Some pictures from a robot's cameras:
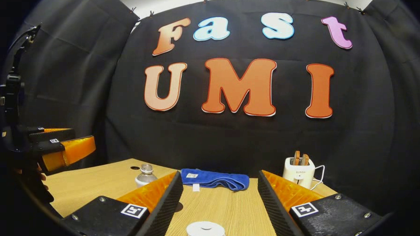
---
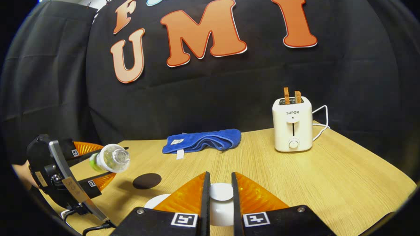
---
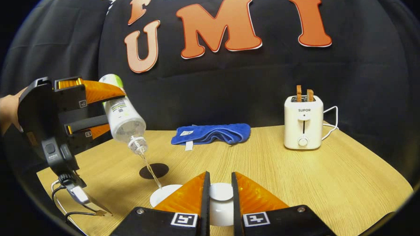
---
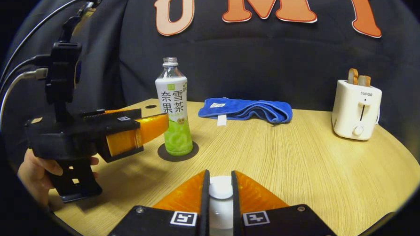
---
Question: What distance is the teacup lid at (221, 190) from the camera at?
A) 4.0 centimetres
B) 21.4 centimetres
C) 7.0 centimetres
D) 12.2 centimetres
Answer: D

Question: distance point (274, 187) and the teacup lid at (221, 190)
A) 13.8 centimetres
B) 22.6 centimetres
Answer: A

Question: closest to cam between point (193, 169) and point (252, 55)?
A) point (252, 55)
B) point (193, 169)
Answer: B

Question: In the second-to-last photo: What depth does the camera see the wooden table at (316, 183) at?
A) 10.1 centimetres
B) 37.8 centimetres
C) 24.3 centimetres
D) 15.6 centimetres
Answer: C

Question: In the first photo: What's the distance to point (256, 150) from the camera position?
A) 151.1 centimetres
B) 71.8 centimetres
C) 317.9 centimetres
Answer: B

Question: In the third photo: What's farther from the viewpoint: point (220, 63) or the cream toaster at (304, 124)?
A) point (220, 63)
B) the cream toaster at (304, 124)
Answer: A

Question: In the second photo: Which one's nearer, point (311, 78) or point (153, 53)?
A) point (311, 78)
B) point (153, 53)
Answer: A

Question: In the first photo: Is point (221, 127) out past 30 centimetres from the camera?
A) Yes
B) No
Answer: A

